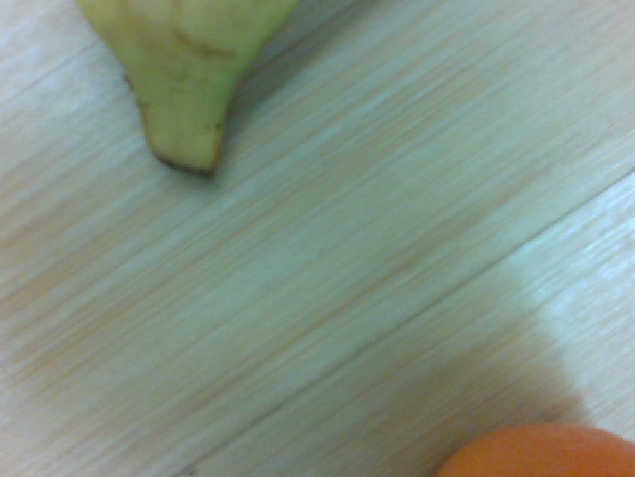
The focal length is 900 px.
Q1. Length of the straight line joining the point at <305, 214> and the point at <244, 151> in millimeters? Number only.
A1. 15

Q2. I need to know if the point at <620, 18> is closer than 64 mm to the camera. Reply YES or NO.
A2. NO.

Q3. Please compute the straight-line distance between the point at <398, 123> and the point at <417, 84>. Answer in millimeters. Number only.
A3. 7

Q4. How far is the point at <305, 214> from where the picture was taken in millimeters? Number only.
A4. 151

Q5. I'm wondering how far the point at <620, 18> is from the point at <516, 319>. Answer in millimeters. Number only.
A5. 55

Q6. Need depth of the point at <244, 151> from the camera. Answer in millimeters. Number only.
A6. 148

